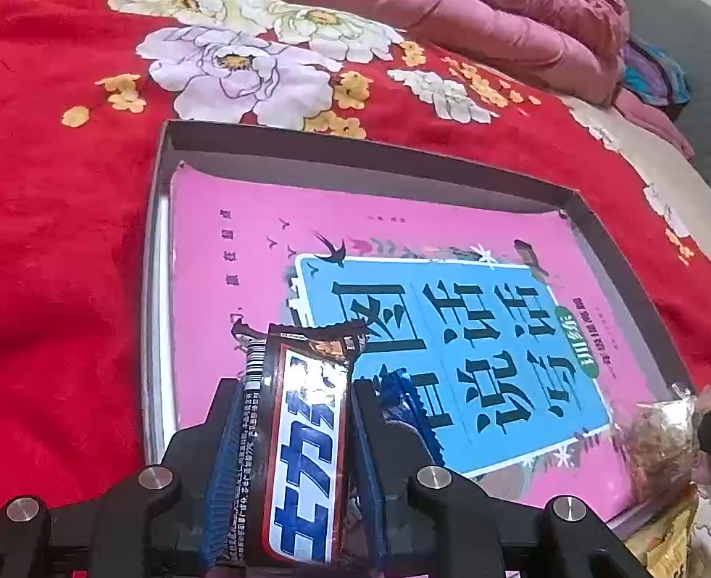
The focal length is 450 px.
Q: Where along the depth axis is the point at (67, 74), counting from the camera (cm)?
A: Its depth is about 22.5 centimeters.
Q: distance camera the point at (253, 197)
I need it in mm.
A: Roughly 219 millimeters from the viewpoint.
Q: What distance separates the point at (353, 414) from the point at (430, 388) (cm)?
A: Around 9.3 centimeters, point to point.
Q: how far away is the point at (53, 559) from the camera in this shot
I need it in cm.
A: About 5.7 centimeters.
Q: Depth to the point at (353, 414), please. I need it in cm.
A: Close to 10.4 centimeters.
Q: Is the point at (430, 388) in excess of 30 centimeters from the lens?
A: Nope
